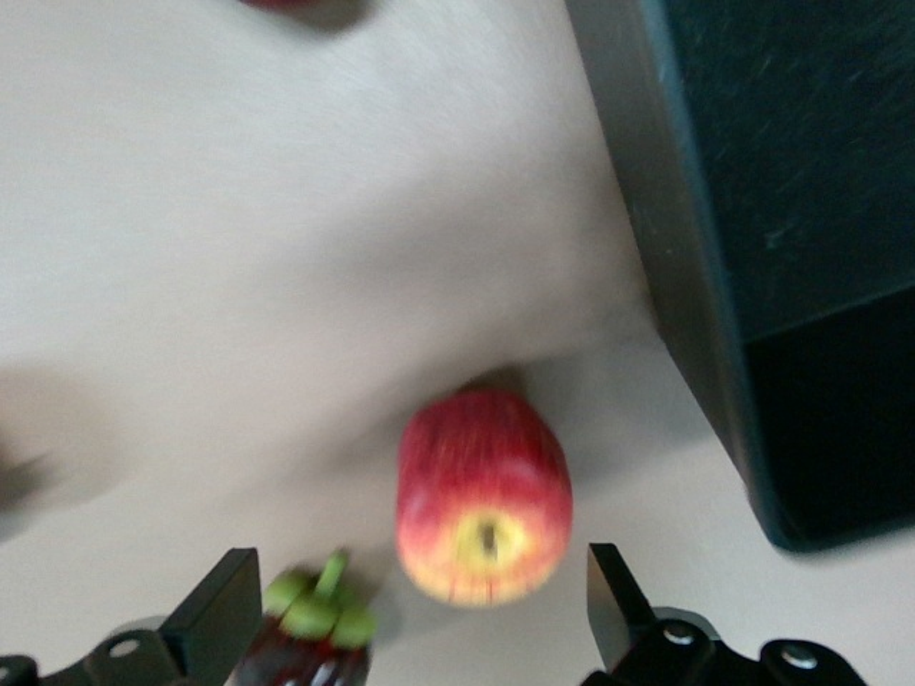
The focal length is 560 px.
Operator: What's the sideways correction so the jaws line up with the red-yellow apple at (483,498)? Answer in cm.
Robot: right by 2 cm
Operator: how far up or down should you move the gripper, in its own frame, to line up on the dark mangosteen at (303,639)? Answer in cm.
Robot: down by 7 cm
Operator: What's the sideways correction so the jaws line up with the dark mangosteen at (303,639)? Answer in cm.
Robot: left by 6 cm
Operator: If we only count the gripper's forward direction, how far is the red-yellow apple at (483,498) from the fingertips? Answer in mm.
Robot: 17 mm
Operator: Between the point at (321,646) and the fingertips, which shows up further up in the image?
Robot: the fingertips
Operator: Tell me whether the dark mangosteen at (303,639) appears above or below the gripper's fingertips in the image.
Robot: below
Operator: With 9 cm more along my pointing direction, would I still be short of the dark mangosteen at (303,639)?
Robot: no
